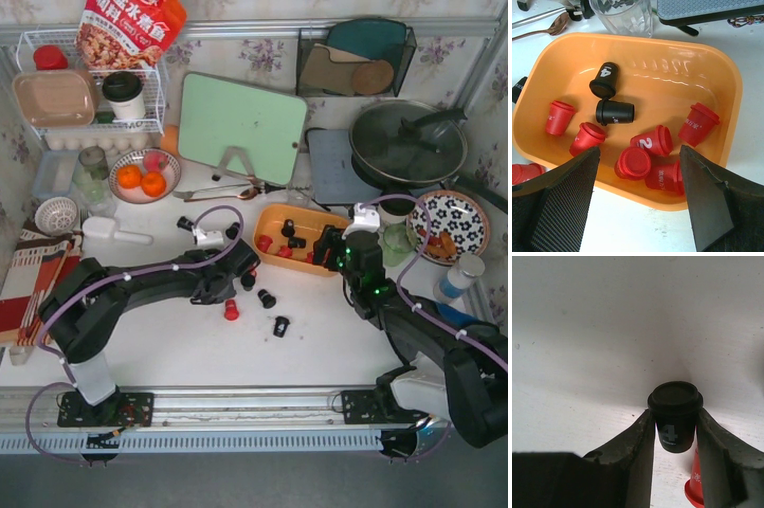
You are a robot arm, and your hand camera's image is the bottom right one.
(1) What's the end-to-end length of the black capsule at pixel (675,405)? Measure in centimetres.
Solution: 4.6
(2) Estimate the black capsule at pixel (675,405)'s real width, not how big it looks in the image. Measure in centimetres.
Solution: 2.8
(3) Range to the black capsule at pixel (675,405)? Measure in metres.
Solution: 0.119
